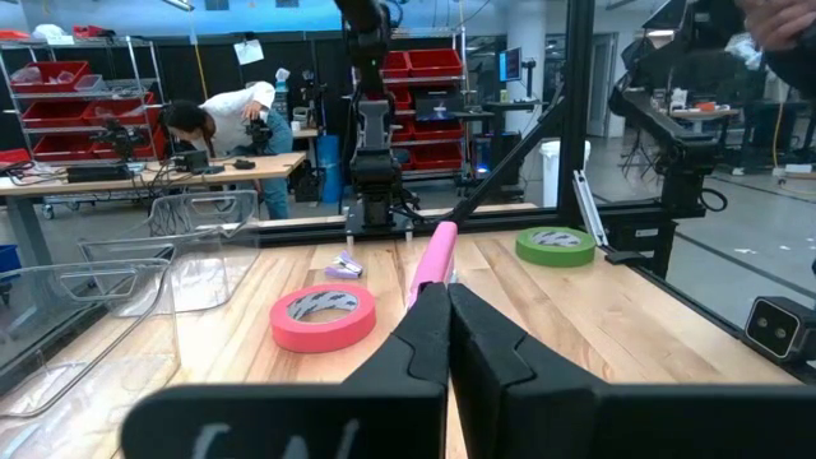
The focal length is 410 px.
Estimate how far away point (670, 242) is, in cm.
81.4
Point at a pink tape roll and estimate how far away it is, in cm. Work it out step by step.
Location: (301, 337)
Edges: (270, 324), (374, 313)
Span in the image = sqrt((374 - 270)^2 + (324 - 313)^2) = 105 px
Actual span ≈ 11.3 cm
Distance from the camera = focal length * actual span / span in the image = 410 * 11.3 / 105 = 44.1 cm
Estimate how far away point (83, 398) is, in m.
0.378
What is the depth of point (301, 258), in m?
0.699
